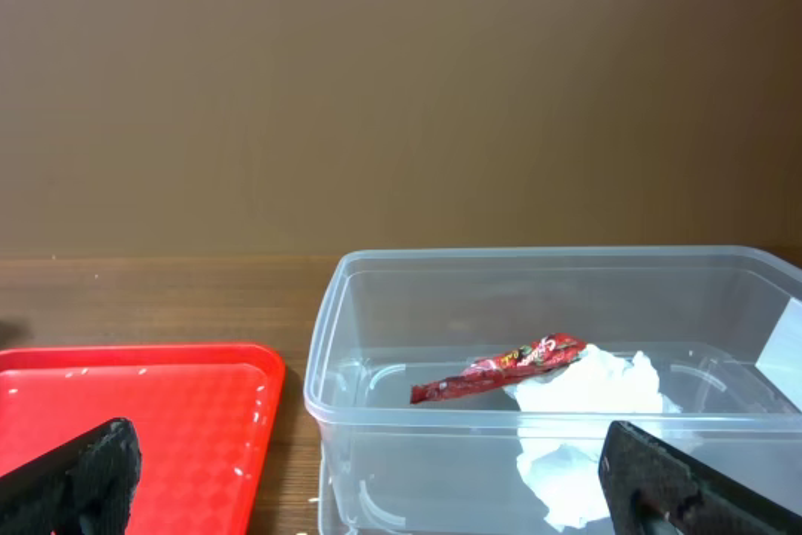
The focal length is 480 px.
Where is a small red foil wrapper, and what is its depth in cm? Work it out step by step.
Pixel: (530, 361)
Opposite edges: (412, 402), (581, 342)
Span in pixels = √((581 - 412)² + (402 - 342)²) = 179 px
Physical span ≈ 13.5 cm
Distance from the camera = focal length · physical span / span in pixels = 480 · 13.5 / 179 = 36.2 cm
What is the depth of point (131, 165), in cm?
60.1
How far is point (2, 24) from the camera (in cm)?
53.4
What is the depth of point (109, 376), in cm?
41.0
